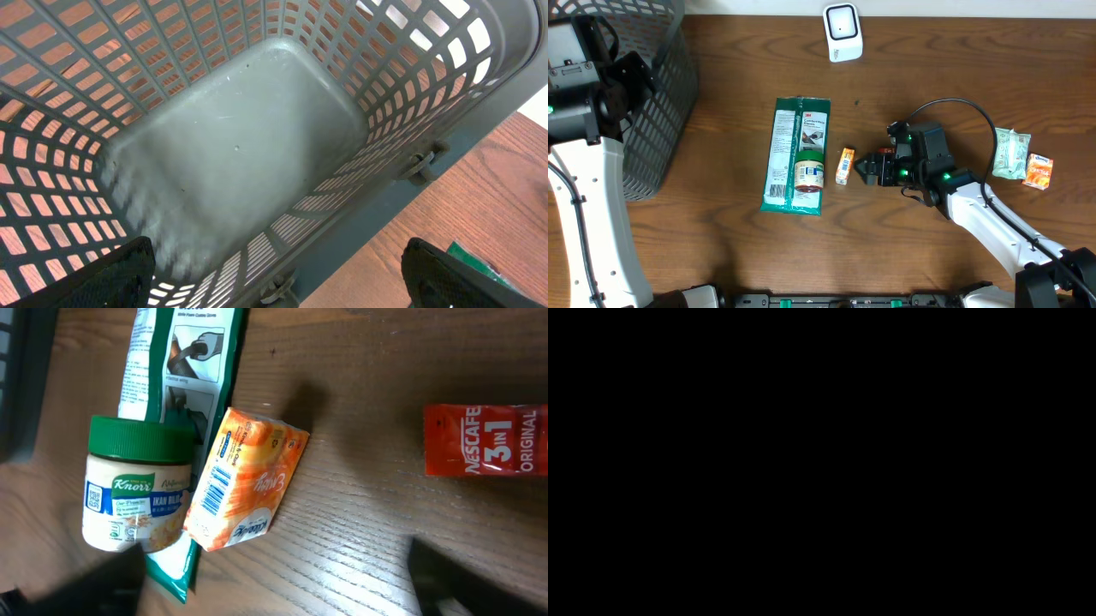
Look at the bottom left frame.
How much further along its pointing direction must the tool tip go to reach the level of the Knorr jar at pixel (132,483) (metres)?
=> Moving straight along its axis, the tool tip reaches the level of the Knorr jar at pixel (132,483) after 0.073 m.
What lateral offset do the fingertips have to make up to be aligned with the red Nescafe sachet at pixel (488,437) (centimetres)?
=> I need to move sideways to line up with the red Nescafe sachet at pixel (488,437), and the move is 9.0 cm right.
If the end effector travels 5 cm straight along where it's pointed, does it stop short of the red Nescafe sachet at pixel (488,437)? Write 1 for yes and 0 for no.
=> 0
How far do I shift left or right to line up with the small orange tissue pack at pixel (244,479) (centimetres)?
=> The lateral shift required before the jaws line up with the small orange tissue pack at pixel (244,479) is 1.4 cm left.
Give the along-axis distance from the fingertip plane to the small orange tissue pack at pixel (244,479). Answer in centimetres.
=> For the fingertips to be even with the small orange tissue pack at pixel (244,479), the arm must advance 5.0 cm.
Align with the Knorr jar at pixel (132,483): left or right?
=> Horizontally, the Knorr jar at pixel (132,483) is offset from the gripper to the left.
